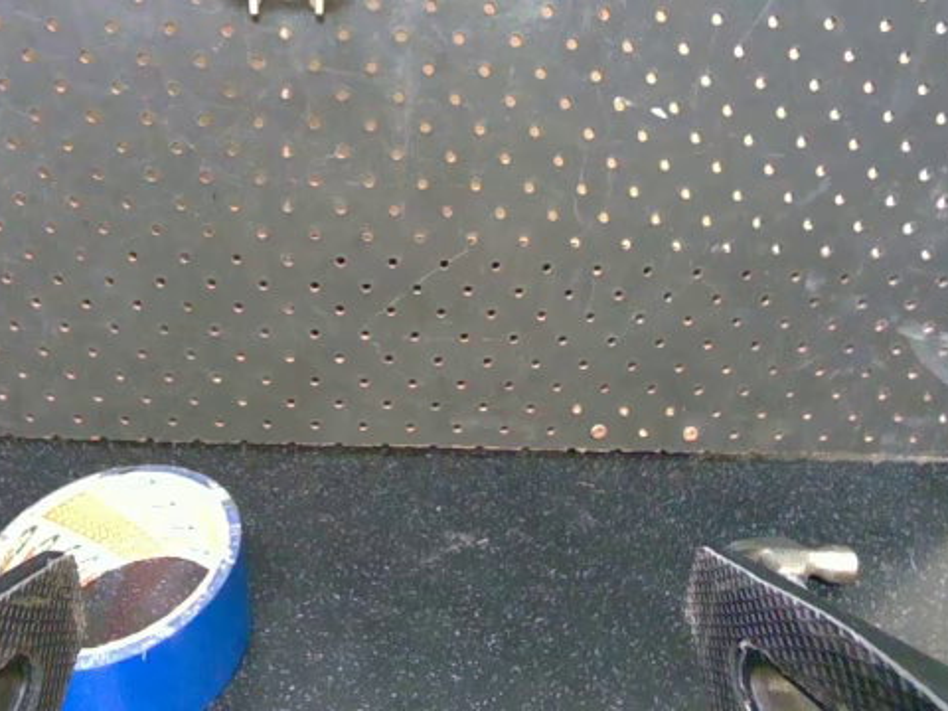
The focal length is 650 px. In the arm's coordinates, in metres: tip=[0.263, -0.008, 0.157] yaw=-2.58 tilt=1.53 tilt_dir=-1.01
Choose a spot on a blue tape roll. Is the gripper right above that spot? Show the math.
Blue tape roll: at (133, 573)
Going straight down, the gripper lands: below the image
Gap right in the image ≈ -0.106 m
Gap up in the image ≈ 0.121 m
Image right, in the arm's axes = (cos(yaw), sin(yaw)) = (cos(-2.58), sin(-2.58)) = (-0.846, -0.533)
Image up, in the arm's axes = (-sin(yaw), cos(yaw)) = (0.533, -0.846)
Move = gap right × image right + gap up × image up = -0.106 × (-0.846, -0.533) + 0.121 × (0.533, -0.846) = (0.154, -0.046) m
Goal = tip + move = (0.263, -0.008) + (0.154, -0.046) = (0.417, -0.054) m
Distance to move = √(0.154² + (-0.046)²) = 0.161 m
Lined up (within 0.02 m)? 0.161 ≥ 0.02, so no
